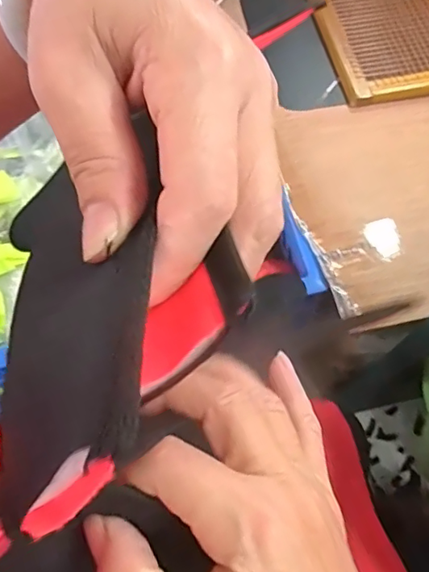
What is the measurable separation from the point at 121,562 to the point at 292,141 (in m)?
0.616

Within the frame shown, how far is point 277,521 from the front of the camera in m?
0.187

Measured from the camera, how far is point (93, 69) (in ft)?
0.471

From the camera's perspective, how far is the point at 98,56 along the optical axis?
0.143 m

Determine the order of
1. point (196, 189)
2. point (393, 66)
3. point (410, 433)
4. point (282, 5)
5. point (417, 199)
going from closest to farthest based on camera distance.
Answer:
point (196, 189), point (417, 199), point (393, 66), point (282, 5), point (410, 433)

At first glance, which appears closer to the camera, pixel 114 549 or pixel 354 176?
pixel 114 549

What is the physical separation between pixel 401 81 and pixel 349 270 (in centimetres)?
32.2

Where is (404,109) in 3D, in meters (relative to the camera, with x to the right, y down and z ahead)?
(0.278, -0.259, 0.725)

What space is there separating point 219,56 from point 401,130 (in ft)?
2.179

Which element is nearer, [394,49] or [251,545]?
[251,545]

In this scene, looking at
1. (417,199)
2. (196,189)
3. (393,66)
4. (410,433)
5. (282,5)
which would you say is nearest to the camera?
(196,189)

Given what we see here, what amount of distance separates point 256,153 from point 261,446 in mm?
115

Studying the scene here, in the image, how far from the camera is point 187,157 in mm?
130

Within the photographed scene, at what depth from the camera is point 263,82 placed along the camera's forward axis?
5.80 inches

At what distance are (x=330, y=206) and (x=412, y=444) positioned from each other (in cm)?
53.6

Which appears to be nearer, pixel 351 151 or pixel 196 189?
pixel 196 189

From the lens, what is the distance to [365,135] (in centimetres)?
71.7

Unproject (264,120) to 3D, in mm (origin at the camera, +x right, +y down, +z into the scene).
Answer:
(15, -48, 148)

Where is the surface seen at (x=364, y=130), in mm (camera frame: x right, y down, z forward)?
(215, -225, 720)

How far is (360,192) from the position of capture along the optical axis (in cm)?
69.1

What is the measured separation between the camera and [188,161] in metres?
0.130

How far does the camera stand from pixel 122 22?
0.454 feet

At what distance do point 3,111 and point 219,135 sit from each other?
0.165 metres
